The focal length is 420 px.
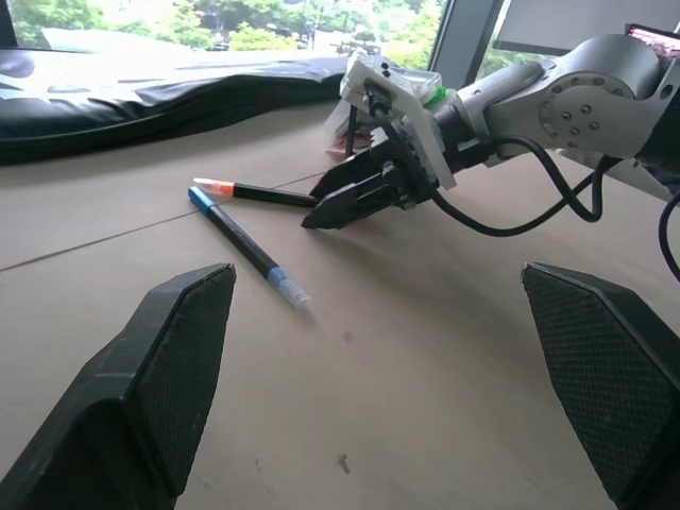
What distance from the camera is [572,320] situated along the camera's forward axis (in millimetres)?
79

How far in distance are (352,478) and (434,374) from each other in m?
0.077

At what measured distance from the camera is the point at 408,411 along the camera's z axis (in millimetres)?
207

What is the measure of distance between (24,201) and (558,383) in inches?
12.89

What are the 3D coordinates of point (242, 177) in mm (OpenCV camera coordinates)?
(-86, -69, 366)

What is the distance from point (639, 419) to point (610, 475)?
0.043 feet

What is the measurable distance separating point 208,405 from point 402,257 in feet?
0.801

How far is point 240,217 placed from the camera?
0.317 m

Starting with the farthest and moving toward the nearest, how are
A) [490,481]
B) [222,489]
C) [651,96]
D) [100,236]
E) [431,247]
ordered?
[431,247] → [100,236] → [651,96] → [490,481] → [222,489]

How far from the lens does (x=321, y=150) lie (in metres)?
0.447

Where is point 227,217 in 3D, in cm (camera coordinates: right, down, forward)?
(-8.1, -2.9, 30.2)

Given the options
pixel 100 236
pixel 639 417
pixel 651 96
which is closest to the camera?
pixel 639 417

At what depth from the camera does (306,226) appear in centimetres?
32.1

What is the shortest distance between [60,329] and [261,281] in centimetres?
10.9

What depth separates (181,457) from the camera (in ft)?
0.229

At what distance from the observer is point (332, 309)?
0.836 ft

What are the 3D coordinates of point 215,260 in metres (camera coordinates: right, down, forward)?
(-0.081, 0.002, 0.270)

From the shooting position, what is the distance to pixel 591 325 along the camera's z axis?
7.3 cm

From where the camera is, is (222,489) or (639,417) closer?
(639,417)

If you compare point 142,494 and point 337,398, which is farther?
point 337,398

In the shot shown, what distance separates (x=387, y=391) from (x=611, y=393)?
0.511 ft

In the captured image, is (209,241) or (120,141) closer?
(209,241)

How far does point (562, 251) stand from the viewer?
0.368 m
